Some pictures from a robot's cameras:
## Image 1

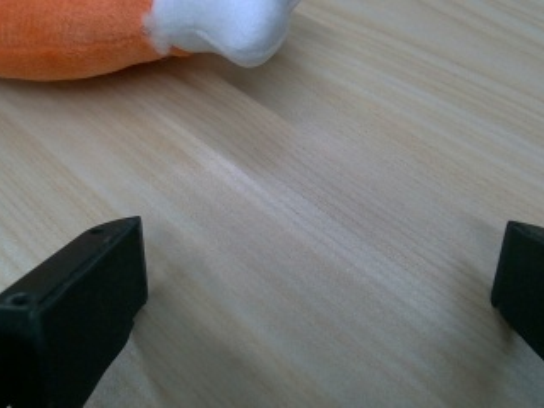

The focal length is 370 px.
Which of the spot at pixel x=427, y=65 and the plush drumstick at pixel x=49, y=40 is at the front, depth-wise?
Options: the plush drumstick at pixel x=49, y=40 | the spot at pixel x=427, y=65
the plush drumstick at pixel x=49, y=40

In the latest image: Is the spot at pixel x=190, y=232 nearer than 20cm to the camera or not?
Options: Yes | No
Yes

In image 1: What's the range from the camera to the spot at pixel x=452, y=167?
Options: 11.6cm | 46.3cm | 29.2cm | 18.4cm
11.6cm

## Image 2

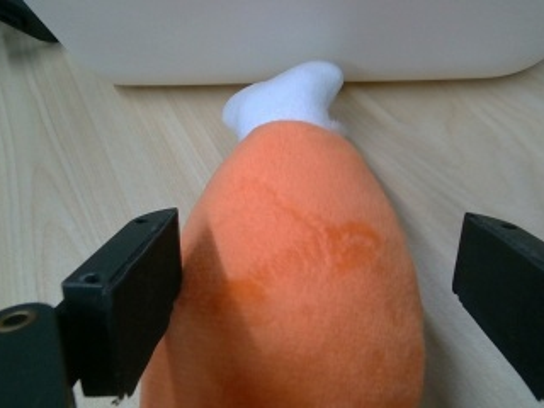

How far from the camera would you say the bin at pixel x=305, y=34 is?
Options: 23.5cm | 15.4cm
15.4cm

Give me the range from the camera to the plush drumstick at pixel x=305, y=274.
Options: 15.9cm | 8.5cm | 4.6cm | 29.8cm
8.5cm

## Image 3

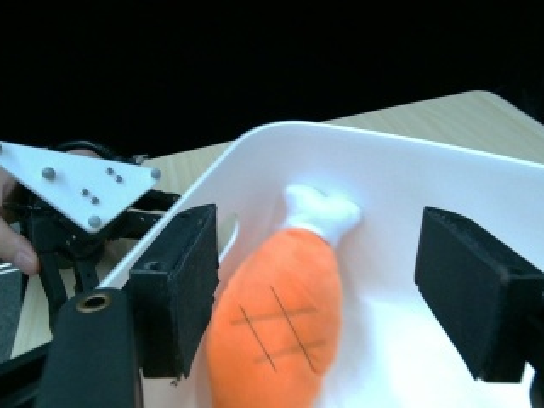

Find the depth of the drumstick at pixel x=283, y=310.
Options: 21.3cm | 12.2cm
21.3cm

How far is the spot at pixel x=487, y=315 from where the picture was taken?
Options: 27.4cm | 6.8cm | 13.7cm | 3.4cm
6.8cm

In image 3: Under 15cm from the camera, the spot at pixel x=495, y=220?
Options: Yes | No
No

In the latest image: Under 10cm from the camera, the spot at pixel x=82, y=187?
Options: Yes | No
No

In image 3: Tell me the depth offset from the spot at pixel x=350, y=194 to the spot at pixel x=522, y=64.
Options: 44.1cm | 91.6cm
91.6cm

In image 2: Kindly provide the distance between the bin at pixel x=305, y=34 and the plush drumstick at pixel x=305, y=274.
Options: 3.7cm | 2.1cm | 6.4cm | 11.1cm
11.1cm

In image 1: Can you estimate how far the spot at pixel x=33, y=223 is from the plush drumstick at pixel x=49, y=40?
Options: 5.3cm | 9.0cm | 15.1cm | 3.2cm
5.3cm

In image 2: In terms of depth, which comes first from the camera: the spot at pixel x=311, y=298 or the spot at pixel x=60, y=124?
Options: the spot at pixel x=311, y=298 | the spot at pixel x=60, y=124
the spot at pixel x=311, y=298

